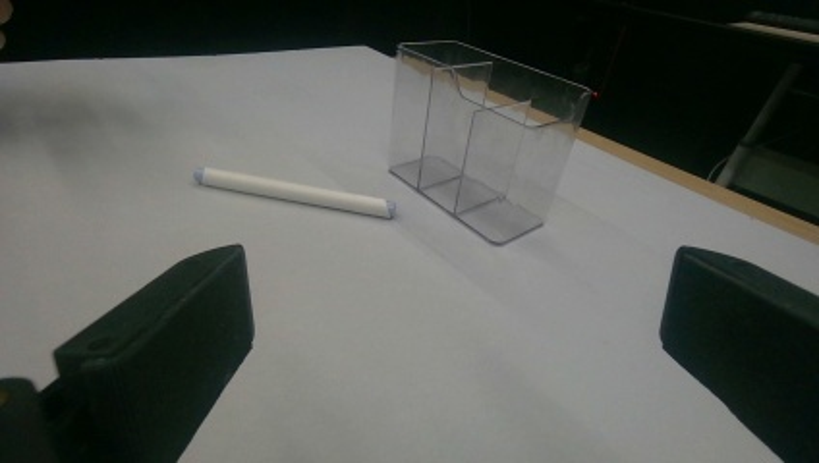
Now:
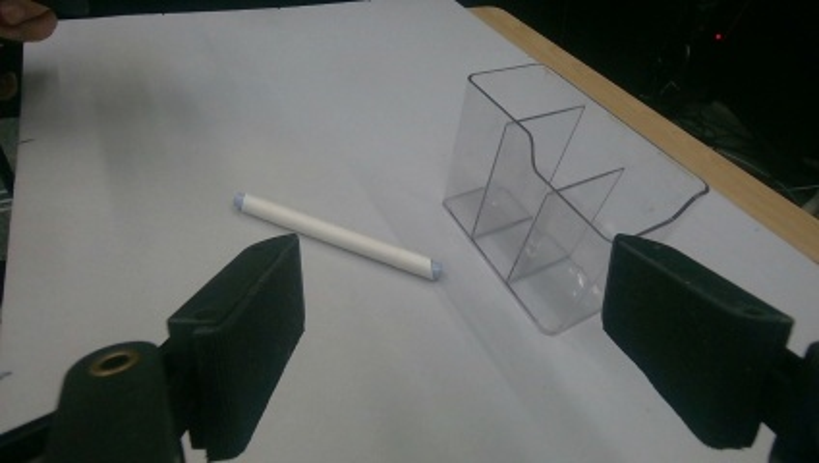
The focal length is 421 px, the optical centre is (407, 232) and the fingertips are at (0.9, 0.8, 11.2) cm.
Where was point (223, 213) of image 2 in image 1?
[182, 187]
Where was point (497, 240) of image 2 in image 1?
[440, 190]
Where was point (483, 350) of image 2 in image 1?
[444, 261]
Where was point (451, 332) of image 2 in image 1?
[413, 251]
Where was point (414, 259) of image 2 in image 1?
[370, 201]
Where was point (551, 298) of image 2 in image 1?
[494, 223]
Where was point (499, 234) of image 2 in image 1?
[440, 186]
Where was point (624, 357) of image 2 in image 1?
[565, 254]
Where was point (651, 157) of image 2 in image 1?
[550, 82]
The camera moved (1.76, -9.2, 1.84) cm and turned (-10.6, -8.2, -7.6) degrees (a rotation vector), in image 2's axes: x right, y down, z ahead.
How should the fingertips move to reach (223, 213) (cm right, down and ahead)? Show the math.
In image 1: (182, 187)
Lens distortion: small
Without the rotation = (182, 187) rotated by (10.6, 8.2, 7.6) degrees = (259, 86)
Parallax in y = 86 - 213 = -127 px
Pixels from centre = 86 - 232 = -146 px
Depth = (focal length * move down - pixels from centre * move ahead) / parallax = (421 * (-9.2) - (-146) * 1.84) / (-127) = (-3873.2 - (-268.64)) / (-127) = -3604.56 / (-127) = 28.4 cm
Right of the camera = (x - centre x) * depth / focal length = (223 - 407) * 28.4 / 421 = -12.4 cm
Down from the camera = (y - centre y) * depth / focal length = (213 - 232) * 28.4 / 421 = -1.3 cm
From the fingertips = (right, down, depth) - fingertips = (-12.4, -1.3, 28.4) - (0.9, 0.8, 11.2) = (-13.3, -2.1, 17.2) cm
Would closing now pinch that exact spot? no
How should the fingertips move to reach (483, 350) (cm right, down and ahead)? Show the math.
In image 1: (444, 261)
Lens distortion: small
Without the rotation = (444, 261) rotated by (10.6, 8.2, 7.6) degrees = (507, 192)
Parallax in y = 192 - 350 = -158 px
Pixels from centre = 192 - 232 = -40 px
Depth = (focal length * move down - pixels from centre * move ahead) / parallax = (421 * (-9.2) - (-40) * 1.84) / (-158) = (-3873.2 - (-73.6)) / (-158) = -3799.6 / (-158) = 24.0 cm
Right of the camera = (x - centre x) * depth / focal length = (483 - 407) * 24.0 / 421 = 4.3 cm
Down from the camera = (y - centre y) * depth / focal length = (350 - 232) * 24.0 / 421 = 6.7 cm
From the fingertips = (right, down, depth) - fingertips = (4.3, 6.7, 24.0) - (0.9, 0.8, 11.2) = (3.4, 5.9, 12.8) cm
Would closing now pinch that exact spot? no
